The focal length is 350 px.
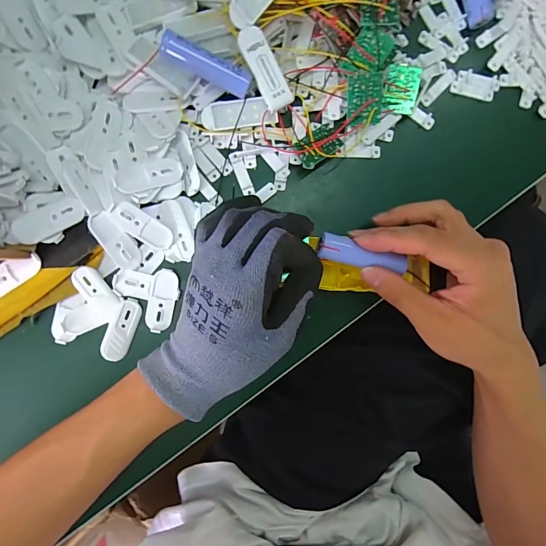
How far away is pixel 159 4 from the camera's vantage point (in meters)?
0.25

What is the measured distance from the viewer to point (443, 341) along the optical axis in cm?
24.6

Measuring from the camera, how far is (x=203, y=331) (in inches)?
8.80

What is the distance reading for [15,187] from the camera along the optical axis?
0.750ft

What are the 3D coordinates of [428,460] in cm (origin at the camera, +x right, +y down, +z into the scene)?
(16.7, 20.1, 38.2)

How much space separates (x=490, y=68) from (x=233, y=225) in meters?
0.25

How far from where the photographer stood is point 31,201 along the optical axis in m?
0.25

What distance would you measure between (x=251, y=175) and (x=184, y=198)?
56mm

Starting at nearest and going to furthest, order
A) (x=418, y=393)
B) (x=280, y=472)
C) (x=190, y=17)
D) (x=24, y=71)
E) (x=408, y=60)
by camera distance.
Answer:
(x=24, y=71), (x=190, y=17), (x=408, y=60), (x=418, y=393), (x=280, y=472)

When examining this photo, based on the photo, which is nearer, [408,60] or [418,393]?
[408,60]

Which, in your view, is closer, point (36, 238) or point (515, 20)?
point (36, 238)

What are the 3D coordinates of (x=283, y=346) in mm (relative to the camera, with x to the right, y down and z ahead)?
(7, 49, 238)

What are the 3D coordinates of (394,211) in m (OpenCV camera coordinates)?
(0.090, -0.046, 0.265)

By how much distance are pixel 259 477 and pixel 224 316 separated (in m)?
0.24

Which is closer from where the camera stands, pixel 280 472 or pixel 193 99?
pixel 193 99

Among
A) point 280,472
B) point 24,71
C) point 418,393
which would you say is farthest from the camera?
point 280,472

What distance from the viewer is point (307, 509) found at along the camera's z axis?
1.156 feet

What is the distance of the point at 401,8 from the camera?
0.891ft

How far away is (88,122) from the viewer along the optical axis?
0.25 m

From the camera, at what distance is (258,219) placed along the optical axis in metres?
0.23

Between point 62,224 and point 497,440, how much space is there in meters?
0.38

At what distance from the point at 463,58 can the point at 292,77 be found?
14.9cm
